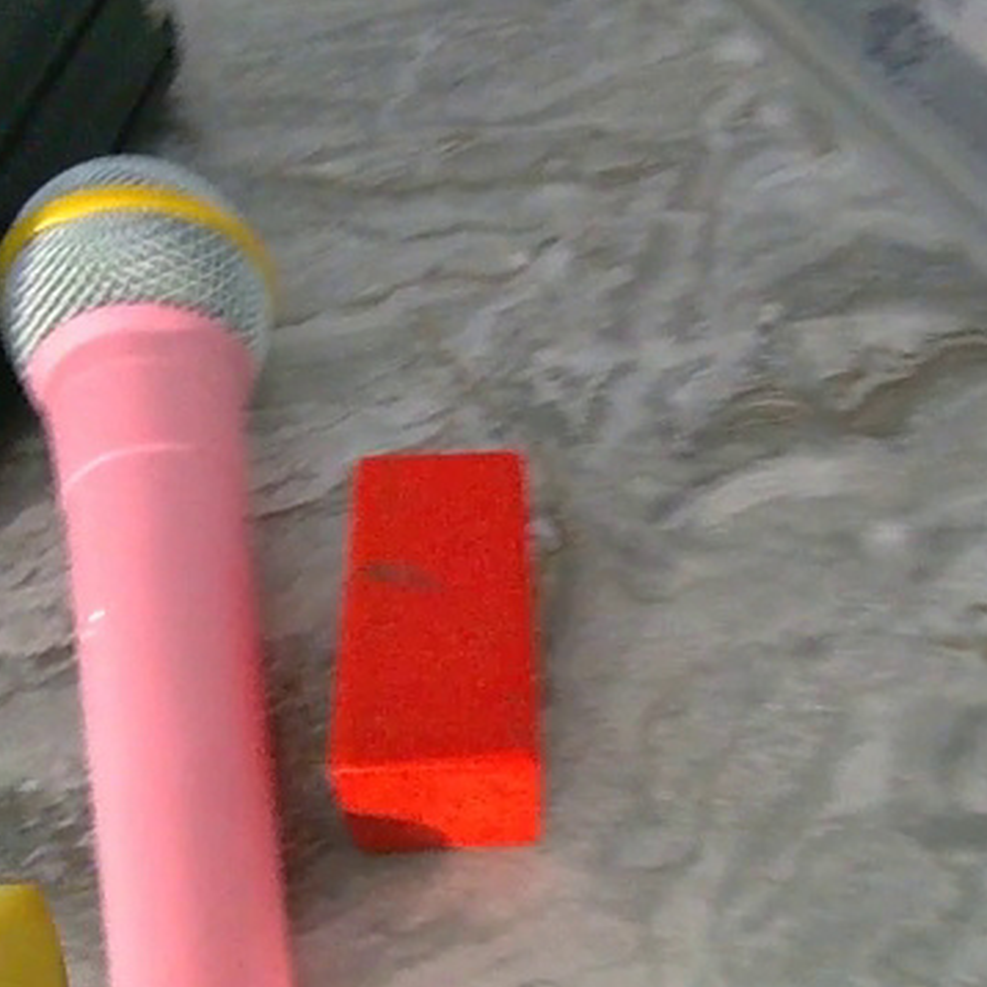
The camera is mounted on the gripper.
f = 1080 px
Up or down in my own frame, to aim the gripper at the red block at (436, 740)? down
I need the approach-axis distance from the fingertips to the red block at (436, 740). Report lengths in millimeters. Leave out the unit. 56
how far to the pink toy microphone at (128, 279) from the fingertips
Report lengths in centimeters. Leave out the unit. 14.9
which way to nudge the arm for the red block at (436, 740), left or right left
